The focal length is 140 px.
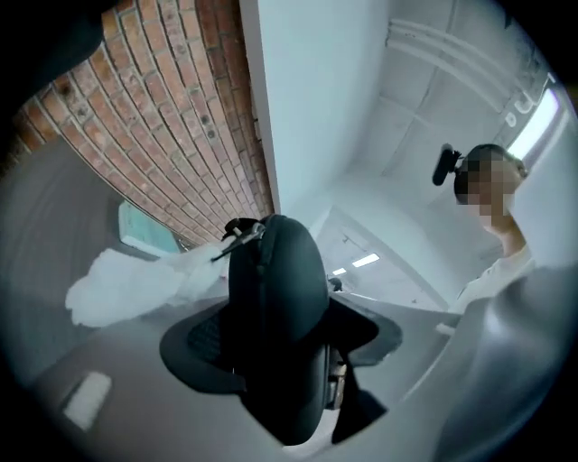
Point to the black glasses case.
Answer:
[279, 288]

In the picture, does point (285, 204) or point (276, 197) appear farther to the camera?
point (285, 204)

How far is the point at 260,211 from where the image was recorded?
1.201m

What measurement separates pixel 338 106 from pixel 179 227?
50.86 inches

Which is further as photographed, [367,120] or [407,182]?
[407,182]

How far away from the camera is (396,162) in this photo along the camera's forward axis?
1599 millimetres

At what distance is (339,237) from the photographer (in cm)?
386.5

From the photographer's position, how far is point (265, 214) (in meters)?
1.284

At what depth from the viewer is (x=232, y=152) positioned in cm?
62.3

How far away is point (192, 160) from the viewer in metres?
0.493

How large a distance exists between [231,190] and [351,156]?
68.07 inches

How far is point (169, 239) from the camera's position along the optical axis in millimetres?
455

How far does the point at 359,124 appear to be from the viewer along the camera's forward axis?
1178mm

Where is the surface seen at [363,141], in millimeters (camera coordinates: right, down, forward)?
(1121, -1271, 1621)

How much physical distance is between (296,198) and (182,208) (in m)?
0.932

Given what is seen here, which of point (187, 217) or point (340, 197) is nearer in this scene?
point (187, 217)

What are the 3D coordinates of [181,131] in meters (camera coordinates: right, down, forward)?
(-0.397, -0.373, 0.377)

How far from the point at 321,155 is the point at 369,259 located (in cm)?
324.4
